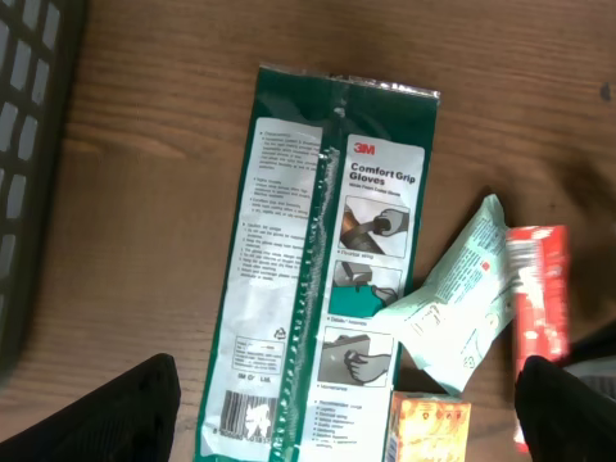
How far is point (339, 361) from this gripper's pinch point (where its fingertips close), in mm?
202

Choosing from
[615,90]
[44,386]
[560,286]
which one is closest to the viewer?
[560,286]

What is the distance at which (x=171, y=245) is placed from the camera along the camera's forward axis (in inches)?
12.08

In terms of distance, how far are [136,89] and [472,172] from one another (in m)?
0.260

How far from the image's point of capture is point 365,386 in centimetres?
28.8

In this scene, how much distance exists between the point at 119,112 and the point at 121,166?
4.0 centimetres

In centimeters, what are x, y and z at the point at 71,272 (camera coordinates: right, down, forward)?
(-16.4, 2.9, 30.5)

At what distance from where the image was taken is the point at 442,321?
0.273 metres

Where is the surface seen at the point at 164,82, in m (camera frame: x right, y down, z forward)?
(-0.105, -0.109, 0.317)

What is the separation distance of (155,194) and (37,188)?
0.073 metres

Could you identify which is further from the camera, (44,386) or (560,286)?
(44,386)

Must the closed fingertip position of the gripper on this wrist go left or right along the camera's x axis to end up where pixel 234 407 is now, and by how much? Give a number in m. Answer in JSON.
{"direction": "left", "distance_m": 0.056}

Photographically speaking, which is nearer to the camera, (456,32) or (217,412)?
(217,412)

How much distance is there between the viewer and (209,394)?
28.5cm

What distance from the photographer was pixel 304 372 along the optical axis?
28.6 cm

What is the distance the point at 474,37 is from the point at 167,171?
0.260 meters

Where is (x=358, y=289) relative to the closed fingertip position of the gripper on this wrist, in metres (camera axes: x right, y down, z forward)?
(0.029, 0.007, 0.198)

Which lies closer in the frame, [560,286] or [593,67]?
[560,286]

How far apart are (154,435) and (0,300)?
234 mm

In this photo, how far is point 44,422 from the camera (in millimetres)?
70

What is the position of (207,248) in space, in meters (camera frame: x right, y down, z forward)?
(-0.071, 0.013, 0.307)

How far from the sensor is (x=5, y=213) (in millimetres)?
263

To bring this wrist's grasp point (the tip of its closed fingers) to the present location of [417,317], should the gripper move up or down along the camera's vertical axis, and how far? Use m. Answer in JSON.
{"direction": "down", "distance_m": 0.025}

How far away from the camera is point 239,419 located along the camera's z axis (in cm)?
28.3

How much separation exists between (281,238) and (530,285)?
17.3cm

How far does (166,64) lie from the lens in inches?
12.52

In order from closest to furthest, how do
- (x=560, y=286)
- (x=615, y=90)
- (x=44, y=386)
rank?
(x=560, y=286), (x=44, y=386), (x=615, y=90)
